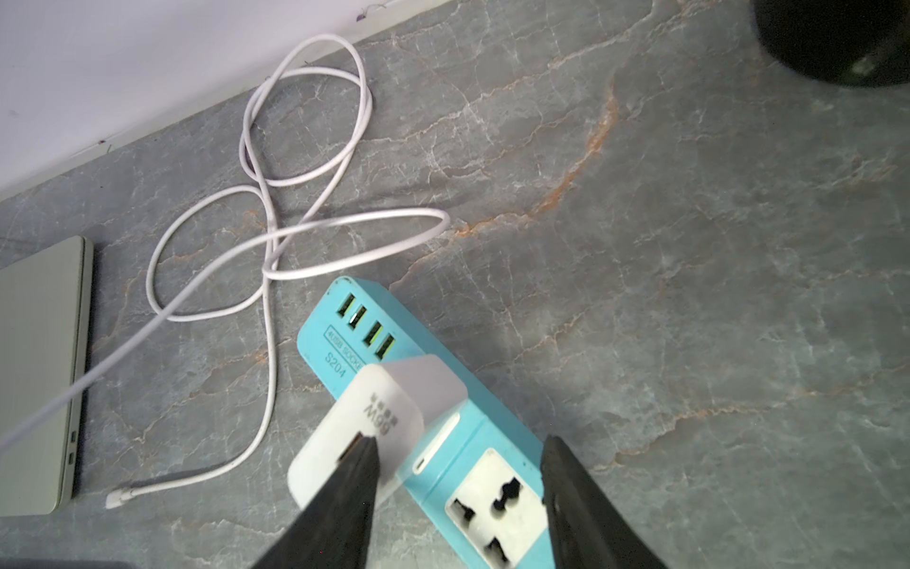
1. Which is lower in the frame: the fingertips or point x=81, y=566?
In the frame, point x=81, y=566 appears lower than the fingertips.
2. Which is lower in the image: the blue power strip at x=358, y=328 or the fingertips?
The fingertips are lower in the image.
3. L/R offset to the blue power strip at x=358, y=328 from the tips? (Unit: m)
For the blue power strip at x=358, y=328: 0.049 m to the left.
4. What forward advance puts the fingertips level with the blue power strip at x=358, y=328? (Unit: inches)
That'd be 2.6 in.
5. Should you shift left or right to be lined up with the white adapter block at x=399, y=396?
Left for the white adapter block at x=399, y=396.
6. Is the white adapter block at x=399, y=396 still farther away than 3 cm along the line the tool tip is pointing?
no
